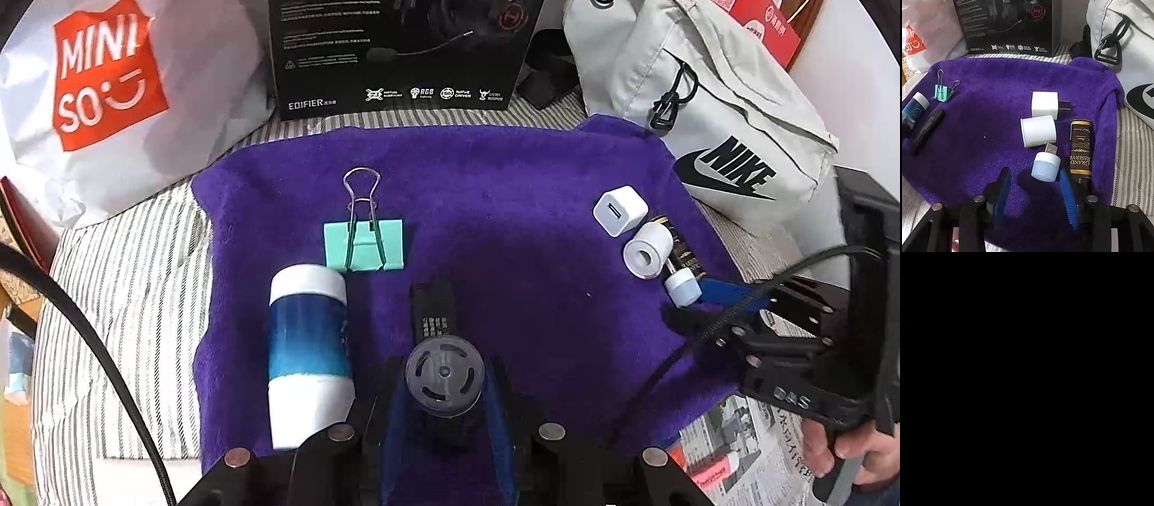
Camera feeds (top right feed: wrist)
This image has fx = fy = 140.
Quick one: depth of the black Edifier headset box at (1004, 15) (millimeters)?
209 millimeters.

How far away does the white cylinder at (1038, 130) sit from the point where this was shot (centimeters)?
13.1 centimeters.

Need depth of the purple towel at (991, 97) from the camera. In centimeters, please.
20.1 centimeters.

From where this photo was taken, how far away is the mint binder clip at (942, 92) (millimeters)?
207 millimeters.

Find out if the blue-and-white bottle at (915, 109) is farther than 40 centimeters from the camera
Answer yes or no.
No.

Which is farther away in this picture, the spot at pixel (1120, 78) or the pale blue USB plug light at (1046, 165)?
The spot at pixel (1120, 78).

